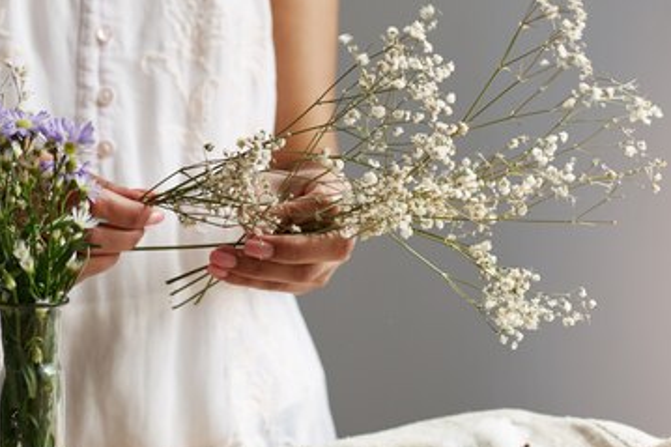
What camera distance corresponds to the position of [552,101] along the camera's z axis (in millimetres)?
2158

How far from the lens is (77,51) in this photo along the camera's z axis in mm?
1580

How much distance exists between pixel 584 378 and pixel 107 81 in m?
0.95

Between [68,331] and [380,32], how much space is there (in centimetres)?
95

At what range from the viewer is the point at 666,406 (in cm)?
208

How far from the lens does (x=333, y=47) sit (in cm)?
176

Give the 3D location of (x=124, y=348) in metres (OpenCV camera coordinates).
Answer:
(-0.24, 0.14, 1.57)

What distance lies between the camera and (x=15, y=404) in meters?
1.00

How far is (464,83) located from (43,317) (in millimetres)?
1322

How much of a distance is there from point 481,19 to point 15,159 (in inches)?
52.9

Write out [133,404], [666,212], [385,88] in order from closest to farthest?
[385,88]
[133,404]
[666,212]

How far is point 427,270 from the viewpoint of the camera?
2.30 metres

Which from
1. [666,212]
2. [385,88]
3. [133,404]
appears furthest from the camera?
[666,212]

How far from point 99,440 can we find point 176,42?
471 mm

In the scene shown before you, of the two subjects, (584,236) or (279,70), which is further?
(584,236)

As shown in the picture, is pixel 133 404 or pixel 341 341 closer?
pixel 133 404

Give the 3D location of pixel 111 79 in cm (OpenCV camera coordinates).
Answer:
(-26, -17, 160)

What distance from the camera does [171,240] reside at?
1624 millimetres

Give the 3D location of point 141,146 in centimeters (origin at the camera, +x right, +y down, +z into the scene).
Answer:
(-23, -9, 162)

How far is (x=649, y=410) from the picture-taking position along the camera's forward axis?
2.09 meters

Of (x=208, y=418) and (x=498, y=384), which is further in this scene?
(x=498, y=384)

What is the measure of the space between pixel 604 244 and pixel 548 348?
19 centimetres

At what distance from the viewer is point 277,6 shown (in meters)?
1.74
